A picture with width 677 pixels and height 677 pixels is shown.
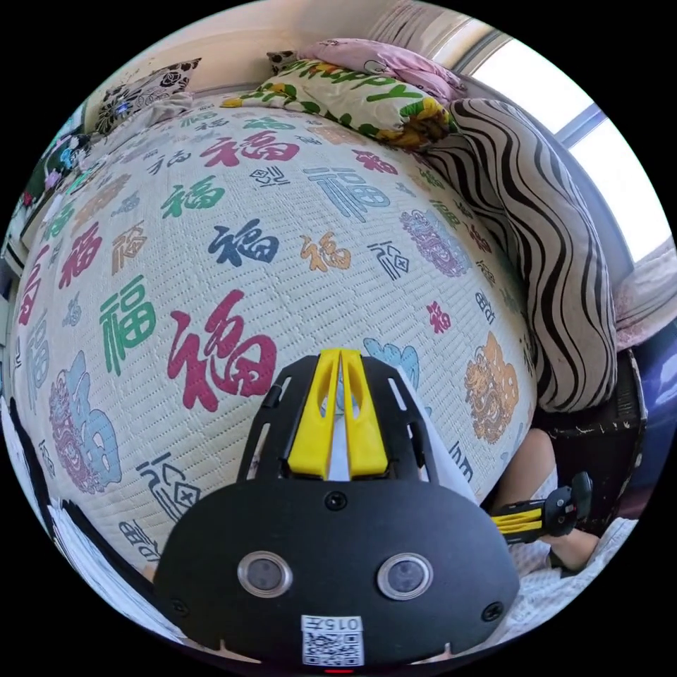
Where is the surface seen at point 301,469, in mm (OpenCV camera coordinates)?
(-14, 43, 60)

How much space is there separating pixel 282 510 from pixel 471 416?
11.45 inches

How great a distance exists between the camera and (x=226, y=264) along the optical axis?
18.4cm

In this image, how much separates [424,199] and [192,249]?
0.48m

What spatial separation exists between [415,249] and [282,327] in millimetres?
248

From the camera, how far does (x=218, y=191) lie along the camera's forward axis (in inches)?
7.94

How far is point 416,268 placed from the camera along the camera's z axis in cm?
27.5

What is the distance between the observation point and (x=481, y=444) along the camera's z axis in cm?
23.5

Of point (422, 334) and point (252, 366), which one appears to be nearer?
point (252, 366)

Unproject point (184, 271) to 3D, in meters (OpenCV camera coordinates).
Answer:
(-0.172, -0.082, 0.167)

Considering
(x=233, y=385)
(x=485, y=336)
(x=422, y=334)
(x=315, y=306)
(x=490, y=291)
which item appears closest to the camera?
(x=233, y=385)

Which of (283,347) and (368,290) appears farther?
(368,290)

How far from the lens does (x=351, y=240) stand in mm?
247

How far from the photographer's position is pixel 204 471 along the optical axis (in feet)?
0.44

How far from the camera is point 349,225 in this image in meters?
0.25

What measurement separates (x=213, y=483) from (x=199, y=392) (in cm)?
8.8

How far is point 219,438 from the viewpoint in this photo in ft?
0.48

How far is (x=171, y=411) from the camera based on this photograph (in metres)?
0.14

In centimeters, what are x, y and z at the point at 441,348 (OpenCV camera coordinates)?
(13.6, 0.3, 25.0)

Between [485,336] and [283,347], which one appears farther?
[485,336]

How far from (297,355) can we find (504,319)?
43.8cm

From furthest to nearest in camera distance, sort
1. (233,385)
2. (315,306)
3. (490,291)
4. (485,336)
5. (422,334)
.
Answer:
(490,291) > (485,336) > (422,334) > (315,306) > (233,385)

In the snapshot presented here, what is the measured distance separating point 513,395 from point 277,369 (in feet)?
1.37
